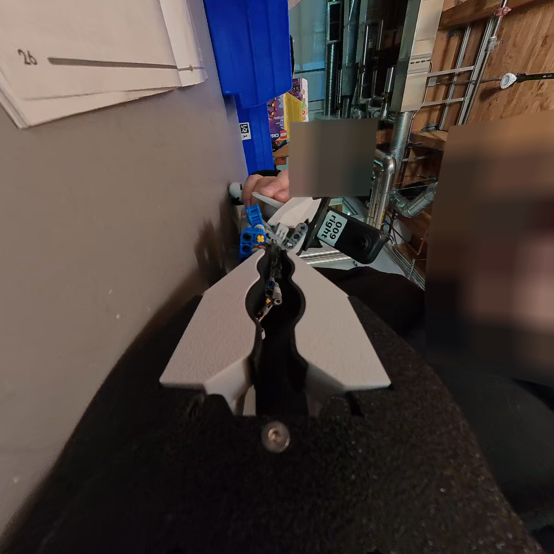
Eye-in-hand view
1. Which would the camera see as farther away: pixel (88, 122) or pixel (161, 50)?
pixel (161, 50)
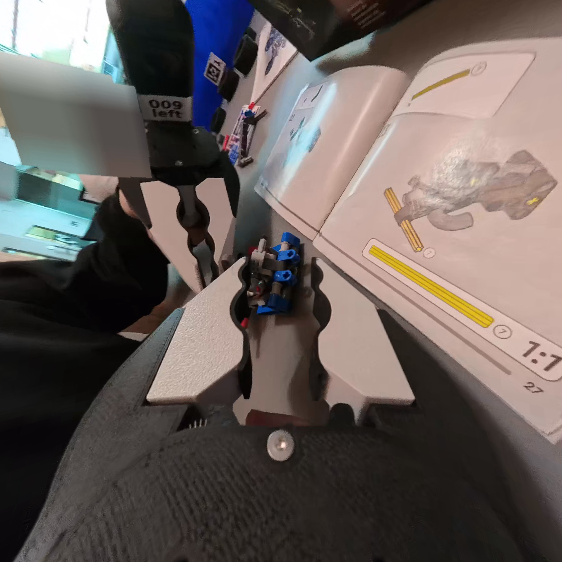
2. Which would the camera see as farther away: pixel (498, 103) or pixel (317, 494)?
pixel (498, 103)
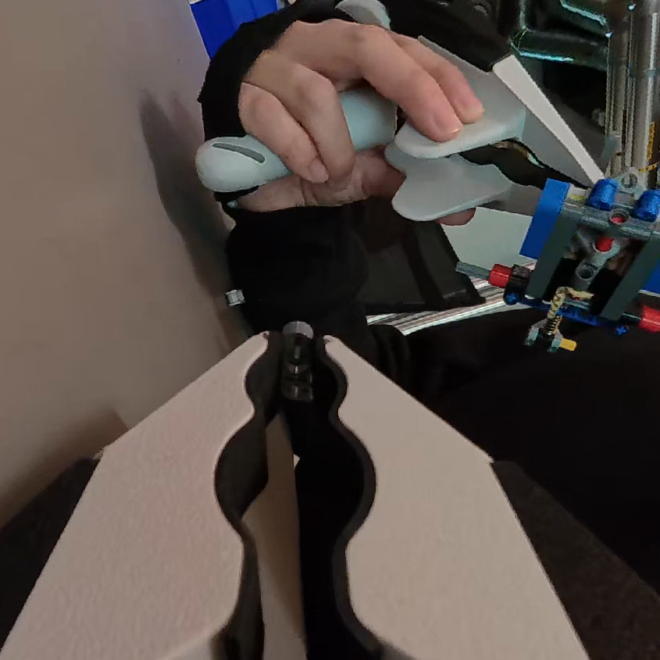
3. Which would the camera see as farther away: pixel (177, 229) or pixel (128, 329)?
pixel (177, 229)
